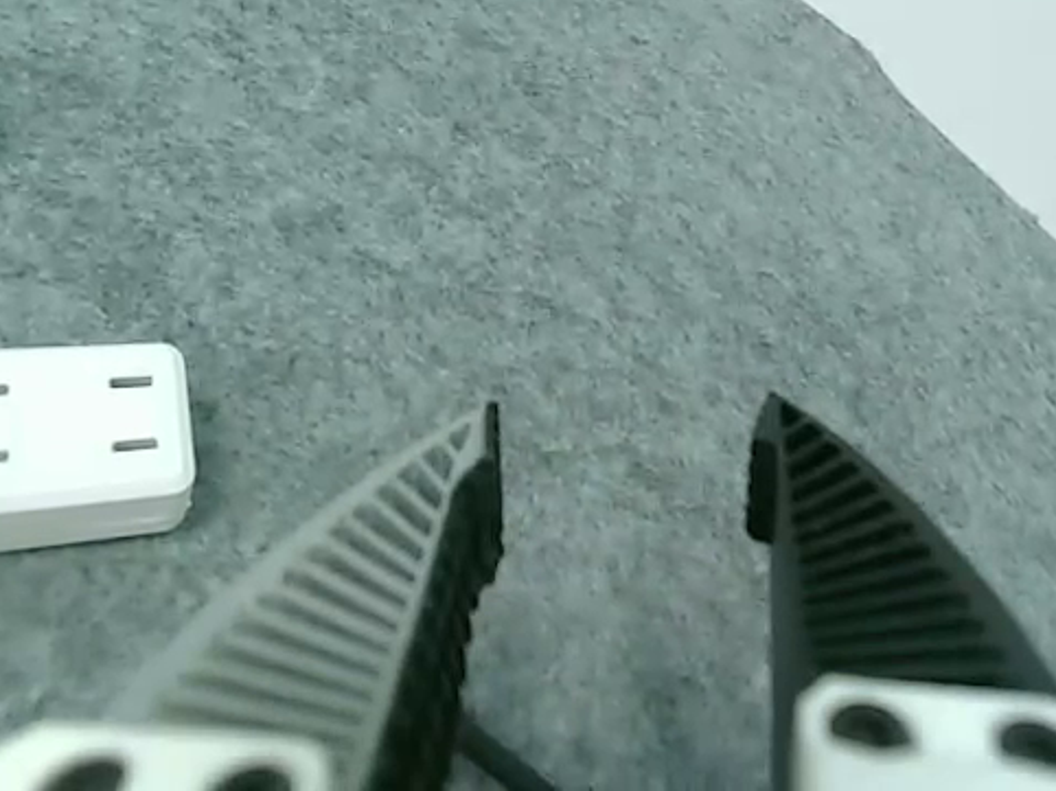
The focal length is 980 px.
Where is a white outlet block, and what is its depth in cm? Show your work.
Position in the image: (40, 439)
Opposite edges: (40, 346), (53, 543)
Size in the image = sqrt((53 - 40)**2 + (543 - 346)**2) = 197 px
True size ~ 3.3 cm
Distance = focal length * true size / size in the image = 980 * 3.3 / 197 = 16.4 cm
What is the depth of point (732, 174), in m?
0.35
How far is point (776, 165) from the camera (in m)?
0.36
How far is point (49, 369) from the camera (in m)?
0.17
